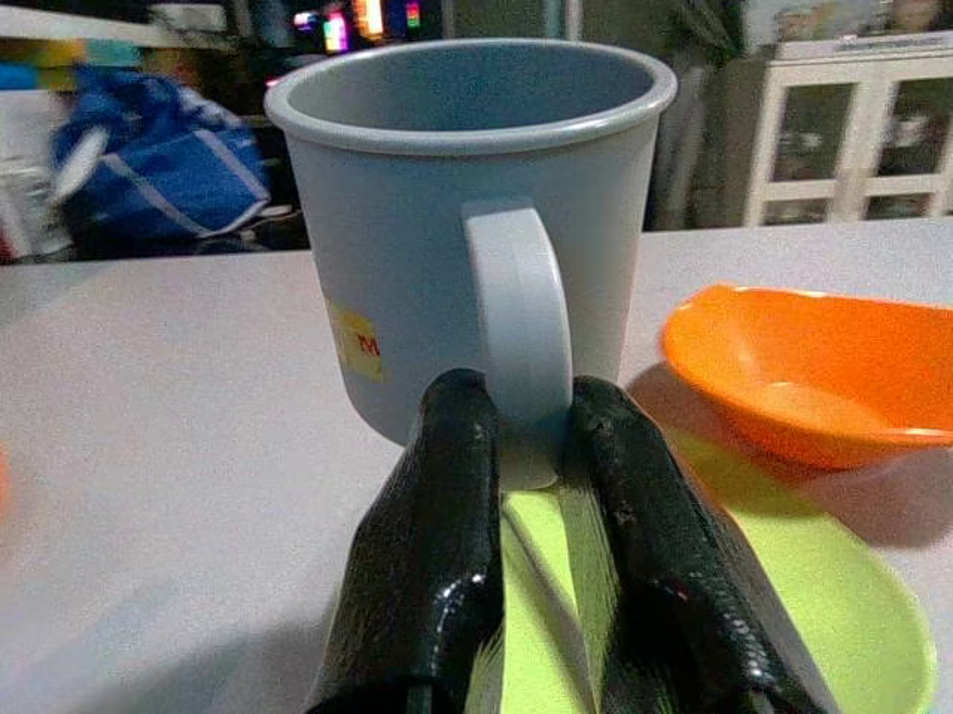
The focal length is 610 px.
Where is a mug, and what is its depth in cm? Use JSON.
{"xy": [471, 171], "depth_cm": 9.8}
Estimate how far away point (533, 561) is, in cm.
26.7
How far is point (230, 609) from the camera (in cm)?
26.0
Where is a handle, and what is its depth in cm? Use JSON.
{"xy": [521, 301], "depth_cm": 8.6}
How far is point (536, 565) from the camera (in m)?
0.265
